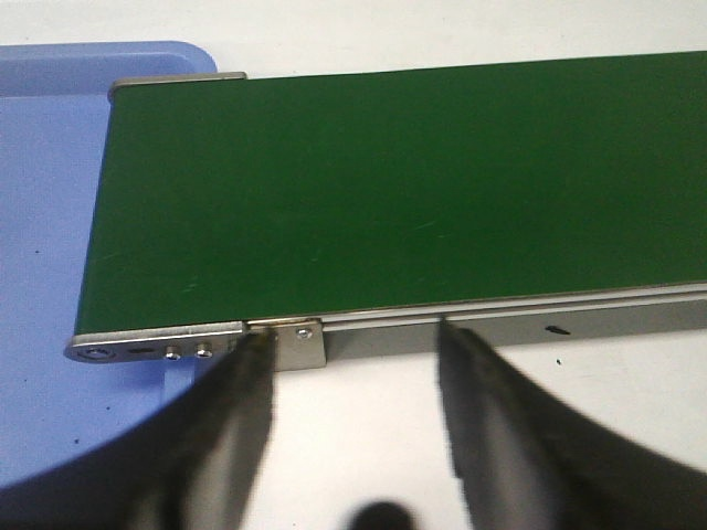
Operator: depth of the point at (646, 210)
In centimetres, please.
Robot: 27.4cm
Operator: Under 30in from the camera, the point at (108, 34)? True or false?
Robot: True
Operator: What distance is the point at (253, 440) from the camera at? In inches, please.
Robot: 4.0in
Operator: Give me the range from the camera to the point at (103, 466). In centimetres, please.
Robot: 7.1cm
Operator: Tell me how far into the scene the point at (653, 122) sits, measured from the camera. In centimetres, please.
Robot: 30.2cm
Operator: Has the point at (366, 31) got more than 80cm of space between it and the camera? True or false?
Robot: False
